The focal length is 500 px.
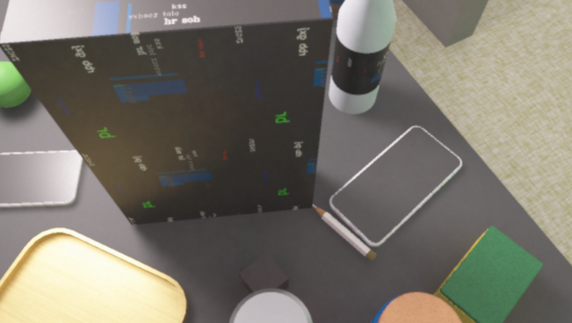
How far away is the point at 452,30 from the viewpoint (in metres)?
1.715

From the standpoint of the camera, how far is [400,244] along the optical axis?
0.542 meters

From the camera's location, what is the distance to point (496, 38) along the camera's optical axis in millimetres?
1818

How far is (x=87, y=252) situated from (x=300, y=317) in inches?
10.60

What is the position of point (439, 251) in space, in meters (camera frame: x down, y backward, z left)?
(0.097, -0.538, -0.165)

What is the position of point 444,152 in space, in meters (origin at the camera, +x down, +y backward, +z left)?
(-0.011, -0.587, -0.187)

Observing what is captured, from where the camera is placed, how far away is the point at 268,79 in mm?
349

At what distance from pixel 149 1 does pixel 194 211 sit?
10.87 inches

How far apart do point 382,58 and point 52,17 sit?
346 mm

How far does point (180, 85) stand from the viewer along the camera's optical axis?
34.5 cm

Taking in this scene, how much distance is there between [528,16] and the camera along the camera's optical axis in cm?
187.0

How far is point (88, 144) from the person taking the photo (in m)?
0.399

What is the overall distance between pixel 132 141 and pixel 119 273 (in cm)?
18.7

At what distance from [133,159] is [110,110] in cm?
7.4

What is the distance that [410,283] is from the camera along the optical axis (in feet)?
1.712

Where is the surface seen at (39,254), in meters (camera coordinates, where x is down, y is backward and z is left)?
(0.100, -0.533, 0.263)

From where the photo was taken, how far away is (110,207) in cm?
56.3
